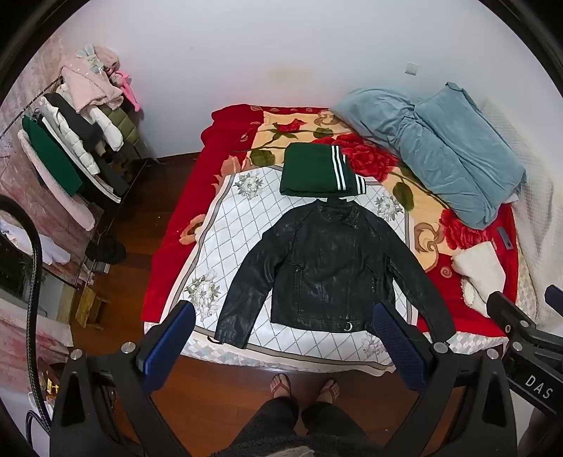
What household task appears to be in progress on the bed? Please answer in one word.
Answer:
Folding
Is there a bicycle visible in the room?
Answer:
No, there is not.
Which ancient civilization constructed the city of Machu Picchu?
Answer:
Machu Picchu was constructed by the Inca civilization.
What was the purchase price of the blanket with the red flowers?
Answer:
The photo does not show what the blanket cost, so its price cannot be determined.
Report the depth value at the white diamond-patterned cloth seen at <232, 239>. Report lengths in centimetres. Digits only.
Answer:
81
